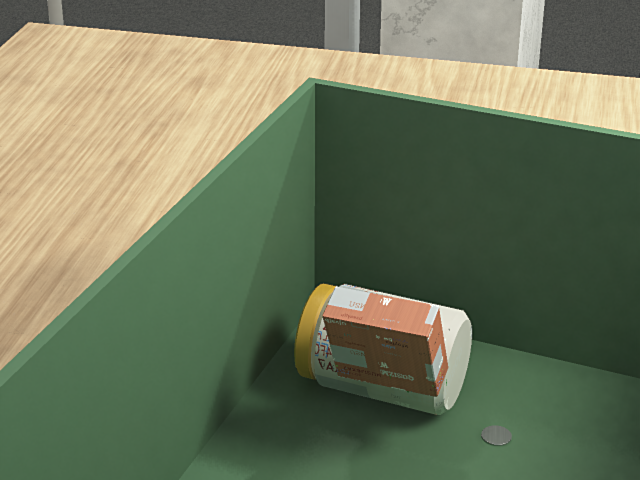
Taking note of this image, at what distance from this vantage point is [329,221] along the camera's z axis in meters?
1.178

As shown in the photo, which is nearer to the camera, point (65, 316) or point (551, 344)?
point (65, 316)

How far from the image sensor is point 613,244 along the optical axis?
1081 millimetres

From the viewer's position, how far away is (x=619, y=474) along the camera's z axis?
3.362 feet

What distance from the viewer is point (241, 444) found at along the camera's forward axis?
105.3 centimetres

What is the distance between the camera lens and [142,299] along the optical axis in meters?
0.899

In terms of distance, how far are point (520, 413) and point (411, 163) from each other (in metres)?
0.222

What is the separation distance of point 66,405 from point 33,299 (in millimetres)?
422

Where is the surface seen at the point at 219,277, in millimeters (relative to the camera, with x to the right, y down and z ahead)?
(-75, 28, 1012)

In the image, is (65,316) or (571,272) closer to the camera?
(65,316)

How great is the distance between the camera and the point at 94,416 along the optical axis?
86.8 cm

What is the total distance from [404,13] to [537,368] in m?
1.072

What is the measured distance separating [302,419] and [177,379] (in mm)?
143

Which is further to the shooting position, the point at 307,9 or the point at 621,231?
the point at 307,9

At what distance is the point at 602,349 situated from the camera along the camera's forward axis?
1.132 meters

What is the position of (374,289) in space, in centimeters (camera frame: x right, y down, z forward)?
(4.8, 4.4, 119.4)

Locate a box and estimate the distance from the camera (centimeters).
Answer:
[386,341], 98.2 centimeters

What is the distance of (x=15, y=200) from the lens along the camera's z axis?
4.588 feet
